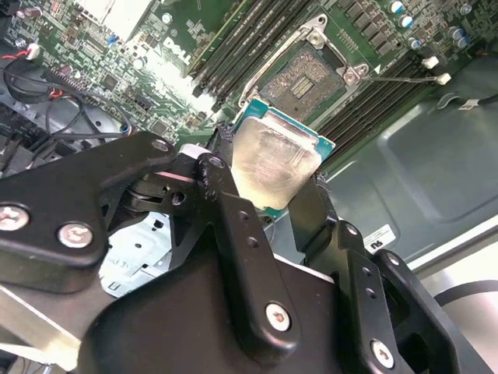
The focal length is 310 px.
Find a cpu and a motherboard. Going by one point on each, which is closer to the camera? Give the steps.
Cpu: pixel (276, 152), depth ≈ 14.2 cm
Motherboard: pixel (117, 70), depth ≈ 27.1 cm
Comparison: 14.2 < 27.1
Closer: cpu
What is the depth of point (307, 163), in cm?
14.5
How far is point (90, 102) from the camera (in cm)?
28.8
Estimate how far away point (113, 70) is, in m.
0.27
